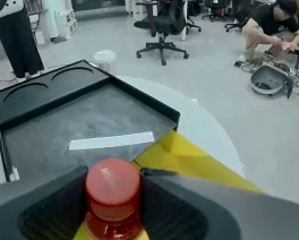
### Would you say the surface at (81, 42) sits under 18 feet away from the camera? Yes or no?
Yes.

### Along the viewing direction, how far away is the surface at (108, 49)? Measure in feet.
Roughly 8.1 feet.

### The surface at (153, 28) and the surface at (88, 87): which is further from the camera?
The surface at (153, 28).

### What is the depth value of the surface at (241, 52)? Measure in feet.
Roughly 7.7 feet.

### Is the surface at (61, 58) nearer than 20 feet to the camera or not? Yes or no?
Yes.

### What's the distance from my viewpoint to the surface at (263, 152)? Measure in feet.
Roughly 3.6 feet.

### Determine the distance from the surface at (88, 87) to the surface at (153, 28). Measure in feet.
Roughly 6.0 feet.

